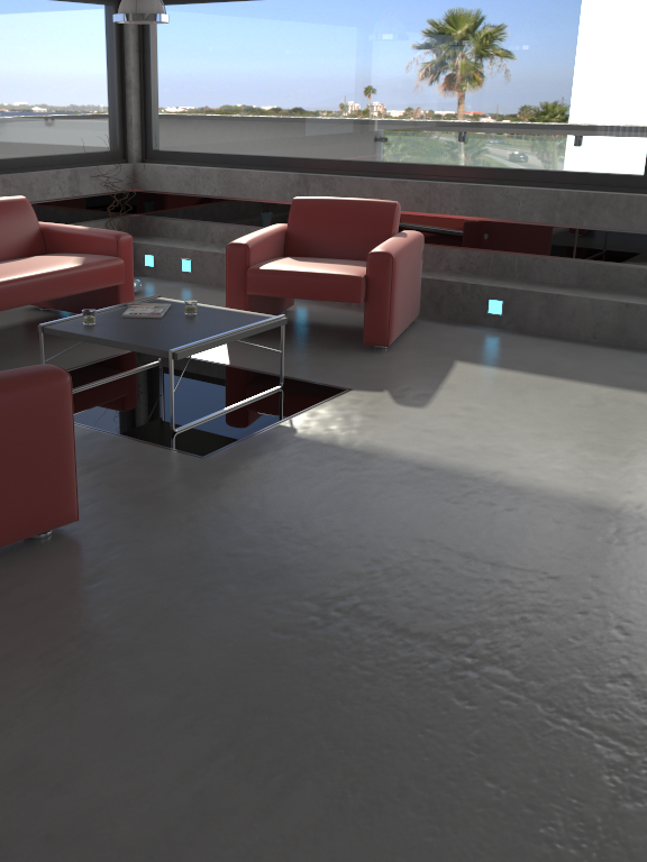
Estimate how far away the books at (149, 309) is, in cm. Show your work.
Opposite edges: (124, 310), (168, 310)
Physical size ≈ 25.4 cm
Apparent size = 168 − 124 = 44 px
Focal length ≈ 1000 px
Distance from the camera = focal length × physical size / apparent size = 1000 × 25.4 / 44 = 577.3 cm
